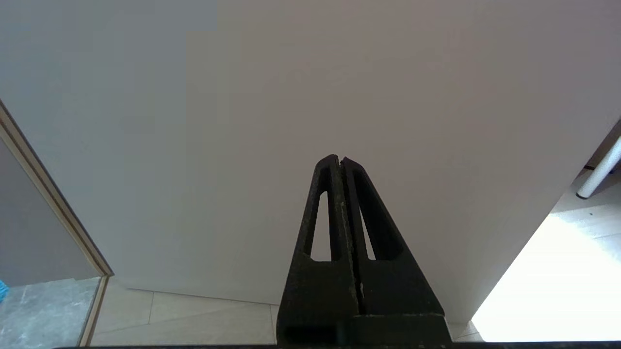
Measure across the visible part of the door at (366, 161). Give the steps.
True size ≈ 92.0 cm
Edges: (43, 161), (585, 161)
Size in pixels = 585 - 43 = 542 px
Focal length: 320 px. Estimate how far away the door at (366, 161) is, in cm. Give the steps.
Distance from the camera = focal length · true size / size in pixels = 320 · 92.0 / 542 = 54.3 cm
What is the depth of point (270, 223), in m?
0.651
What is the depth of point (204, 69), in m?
0.444
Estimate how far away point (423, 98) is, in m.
0.441
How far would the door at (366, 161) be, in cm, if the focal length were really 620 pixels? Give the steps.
Distance from the camera = focal length · true size / size in pixels = 620 · 92.0 / 542 = 105.2 cm
